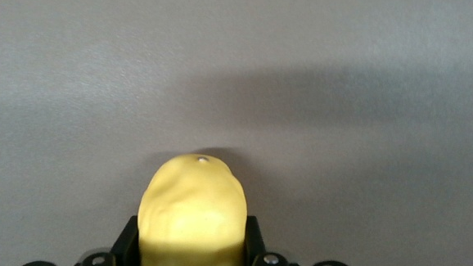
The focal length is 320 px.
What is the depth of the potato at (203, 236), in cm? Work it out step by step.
Actual span ≈ 4.7 cm
Edges: (138, 236), (245, 236)
Span in the image = 245 - 138 = 107 px
Depth = focal length · actual span / span in the image = 320 · 4.7 / 107 = 14.1 cm
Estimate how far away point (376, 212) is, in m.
0.17
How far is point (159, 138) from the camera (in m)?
0.17
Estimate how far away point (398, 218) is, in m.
0.17
